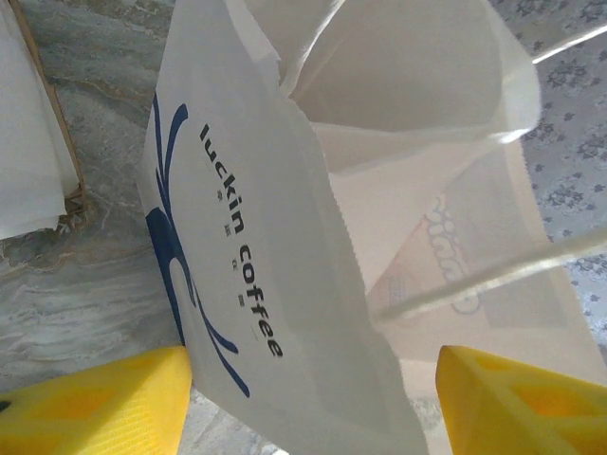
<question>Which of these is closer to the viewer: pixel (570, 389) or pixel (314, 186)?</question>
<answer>Pixel (570, 389).</answer>
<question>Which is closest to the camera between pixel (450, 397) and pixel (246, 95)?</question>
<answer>Pixel (450, 397).</answer>
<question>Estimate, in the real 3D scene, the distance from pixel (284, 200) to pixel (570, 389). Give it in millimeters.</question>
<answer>89 mm.</answer>
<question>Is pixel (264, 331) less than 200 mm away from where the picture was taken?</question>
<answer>Yes.</answer>
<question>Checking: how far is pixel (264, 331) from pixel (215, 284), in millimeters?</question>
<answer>57 mm.</answer>
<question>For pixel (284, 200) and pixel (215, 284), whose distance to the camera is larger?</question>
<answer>Pixel (215, 284).</answer>
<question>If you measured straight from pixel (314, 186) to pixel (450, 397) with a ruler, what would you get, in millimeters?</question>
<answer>64 mm.</answer>
